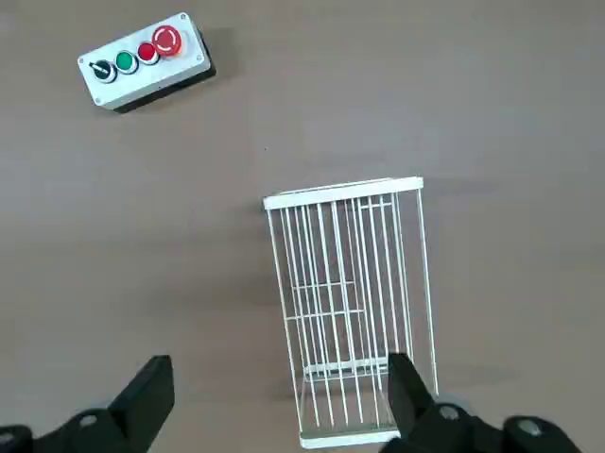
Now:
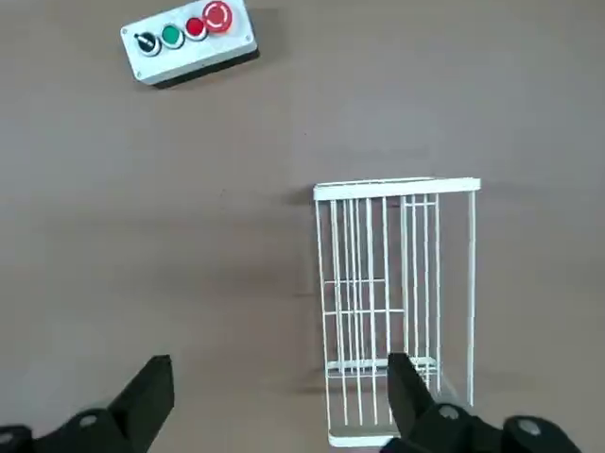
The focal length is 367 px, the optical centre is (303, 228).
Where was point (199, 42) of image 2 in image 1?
[153, 66]
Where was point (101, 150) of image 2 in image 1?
[67, 172]
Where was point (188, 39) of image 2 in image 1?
[142, 63]
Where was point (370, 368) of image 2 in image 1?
[336, 371]
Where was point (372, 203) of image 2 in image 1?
[323, 208]
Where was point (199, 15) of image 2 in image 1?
[150, 40]
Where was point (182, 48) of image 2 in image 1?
[137, 73]
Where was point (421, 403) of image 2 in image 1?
on the gripper
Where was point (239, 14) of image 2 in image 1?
[188, 36]
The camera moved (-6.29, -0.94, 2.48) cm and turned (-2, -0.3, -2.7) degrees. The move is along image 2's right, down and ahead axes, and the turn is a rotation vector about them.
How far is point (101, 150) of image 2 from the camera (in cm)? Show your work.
Same point in image 1: (67, 172)
Lens distortion: small
Corrected for the turn = (67, 172) rotated by (2, 0.3, 2.7) degrees = (71, 148)
Disparity in x = 71 − 101 = -30 px
Pixels from centre = 71 − 303 = -232 px
Depth = (focal length × move right − pixels from centre × move ahead) ÷ disparity = (367 × (-6.29) − (-232) × 2.48) ÷ (-30) = (-2308.43 − (-575.36)) ÷ (-30) = -1733.07 ÷ (-30) = 57.8 cm
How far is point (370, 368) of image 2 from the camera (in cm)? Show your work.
Same point in image 1: (336, 371)
Lens distortion: small
Corrected for the turn = (336, 371) rotated by (2, 0.3, 2.7) degrees = (331, 358)
Disparity in x = 331 − 370 = -39 px
Pixels from centre = 331 − 303 = 28 px
Depth = (focal length × move right − pixels from centre × move ahead) ÷ disparity = (367 × (-6.29) − 28 × 2.48) ÷ (-39) = (-2308.43 − 69.44) ÷ (-39) = -2377.87 ÷ (-39) = 61.0 cm
